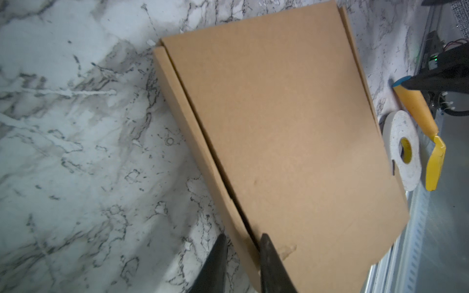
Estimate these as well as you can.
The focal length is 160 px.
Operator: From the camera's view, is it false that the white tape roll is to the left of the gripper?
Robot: yes
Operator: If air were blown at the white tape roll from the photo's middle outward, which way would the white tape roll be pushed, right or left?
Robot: right
